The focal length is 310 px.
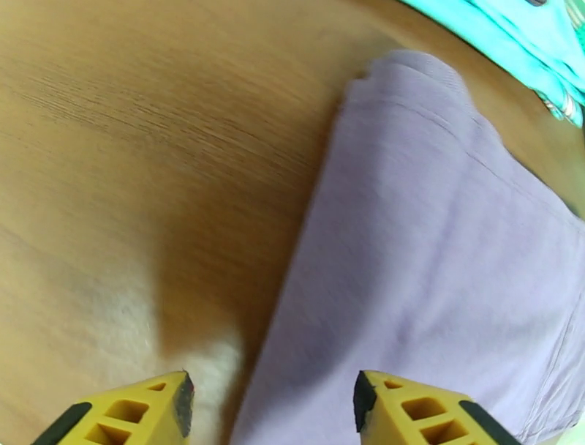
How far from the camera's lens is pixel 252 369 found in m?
0.12

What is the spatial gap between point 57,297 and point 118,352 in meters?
0.04

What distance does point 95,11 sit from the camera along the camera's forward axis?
9.0cm

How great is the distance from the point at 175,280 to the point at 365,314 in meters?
0.07

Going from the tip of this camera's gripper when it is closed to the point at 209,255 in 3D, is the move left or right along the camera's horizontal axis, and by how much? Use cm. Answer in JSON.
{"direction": "left", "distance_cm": 2.9}

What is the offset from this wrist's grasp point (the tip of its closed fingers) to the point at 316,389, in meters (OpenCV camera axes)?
(0.013, 0.018, 0.025)

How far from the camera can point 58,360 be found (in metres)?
0.10

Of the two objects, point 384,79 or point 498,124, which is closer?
point 384,79

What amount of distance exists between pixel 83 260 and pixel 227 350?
0.226 feet

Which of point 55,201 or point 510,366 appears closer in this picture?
point 55,201

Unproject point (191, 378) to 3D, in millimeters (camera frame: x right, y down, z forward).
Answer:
(-37, 62, 116)

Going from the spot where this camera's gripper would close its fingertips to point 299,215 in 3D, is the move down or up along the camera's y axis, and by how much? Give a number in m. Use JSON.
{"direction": "up", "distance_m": 0.054}

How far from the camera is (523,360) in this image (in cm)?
15.5

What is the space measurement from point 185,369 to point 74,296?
56 millimetres

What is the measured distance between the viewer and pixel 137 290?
109 mm

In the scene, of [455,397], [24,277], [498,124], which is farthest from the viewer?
[498,124]

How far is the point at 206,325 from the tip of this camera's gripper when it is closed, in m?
0.04

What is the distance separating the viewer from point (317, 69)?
11.4 cm

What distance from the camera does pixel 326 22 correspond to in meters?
0.11

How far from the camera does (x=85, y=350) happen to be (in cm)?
10.5

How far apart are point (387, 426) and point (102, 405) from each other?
3.02 inches

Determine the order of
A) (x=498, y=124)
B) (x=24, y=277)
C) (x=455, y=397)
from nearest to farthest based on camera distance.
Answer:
1. (x=455, y=397)
2. (x=24, y=277)
3. (x=498, y=124)

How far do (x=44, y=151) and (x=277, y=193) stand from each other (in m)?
0.10

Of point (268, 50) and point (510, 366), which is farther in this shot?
point (510, 366)

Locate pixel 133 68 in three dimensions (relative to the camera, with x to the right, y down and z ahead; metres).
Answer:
(-0.059, -0.065, 0.099)

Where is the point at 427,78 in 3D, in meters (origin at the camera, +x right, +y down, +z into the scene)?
(0.065, -0.067, 0.111)

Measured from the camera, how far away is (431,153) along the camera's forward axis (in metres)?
0.11
